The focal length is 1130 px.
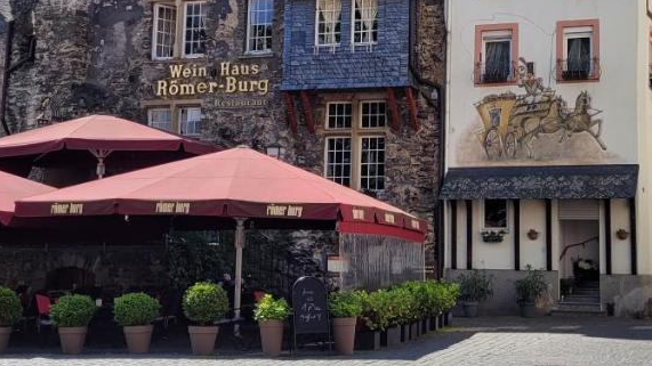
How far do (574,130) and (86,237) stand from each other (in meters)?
11.9

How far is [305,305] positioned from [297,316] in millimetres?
207

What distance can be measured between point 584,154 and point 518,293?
377cm

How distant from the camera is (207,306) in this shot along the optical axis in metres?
17.3

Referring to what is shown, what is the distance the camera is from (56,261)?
1217 inches

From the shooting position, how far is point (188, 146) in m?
24.8

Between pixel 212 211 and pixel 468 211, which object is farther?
pixel 468 211

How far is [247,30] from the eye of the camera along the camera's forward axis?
104ft

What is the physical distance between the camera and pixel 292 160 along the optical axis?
1197 inches

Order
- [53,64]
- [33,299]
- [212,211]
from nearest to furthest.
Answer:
[212,211]
[33,299]
[53,64]

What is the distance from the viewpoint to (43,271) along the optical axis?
31385 millimetres

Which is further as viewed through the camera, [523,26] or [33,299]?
[523,26]

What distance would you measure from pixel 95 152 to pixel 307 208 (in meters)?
7.71

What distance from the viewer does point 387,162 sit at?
2966 cm

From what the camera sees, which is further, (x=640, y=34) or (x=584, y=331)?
(x=640, y=34)

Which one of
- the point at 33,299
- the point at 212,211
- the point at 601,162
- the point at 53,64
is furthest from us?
the point at 53,64

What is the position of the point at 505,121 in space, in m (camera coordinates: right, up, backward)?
(4.53, 1.56, -28.38)

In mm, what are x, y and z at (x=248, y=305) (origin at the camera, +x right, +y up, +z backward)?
(-1388, -2192, -20672)

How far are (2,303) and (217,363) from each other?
4418mm

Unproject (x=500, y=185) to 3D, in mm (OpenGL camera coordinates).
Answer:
(4290, -55, -27643)

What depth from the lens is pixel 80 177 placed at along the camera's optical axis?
98.3 feet

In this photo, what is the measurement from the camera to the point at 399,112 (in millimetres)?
29306

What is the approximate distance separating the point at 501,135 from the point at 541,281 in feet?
12.6
